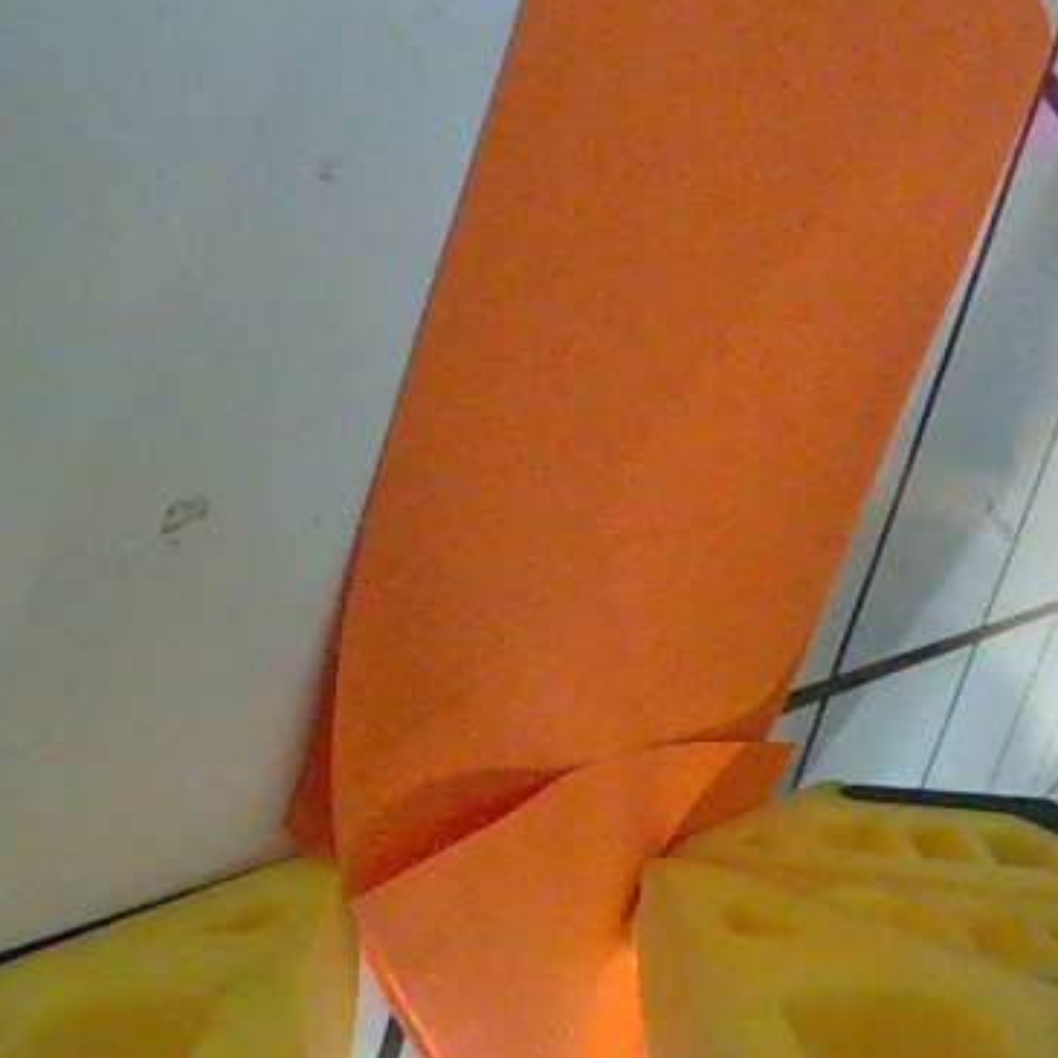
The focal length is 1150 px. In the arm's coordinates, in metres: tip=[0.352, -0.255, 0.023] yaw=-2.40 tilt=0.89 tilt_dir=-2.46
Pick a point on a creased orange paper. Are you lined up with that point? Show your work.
Creased orange paper: at (781, 50)
Going straight down, the gripper lands at: (389, 844)
Offset right in the image ~ 0.055 m
Offset up in the image ~ 0.060 m
Image right, in the arm's axes = (cos(yaw), sin(yaw)) = (cos(-2.40), sin(-2.40)) = (-0.737, -0.675)
Image up, in the arm's axes = (-sin(yaw), cos(yaw)) = (0.675, -0.737)
Move = offset right * image right + offset up * image up = 0.055 * (-0.737, -0.675) + 0.060 * (0.675, -0.737) = (0.000, -0.081) m
Target = tip + move = (0.352, -0.255) + (0.000, -0.081) = (0.352, -0.336) m
Length of the move = sqrt(0.000**2 + (-0.081)**2) = 0.081 m
Lined up (within 0.02 m)? 0.081 >= 0.02, so no
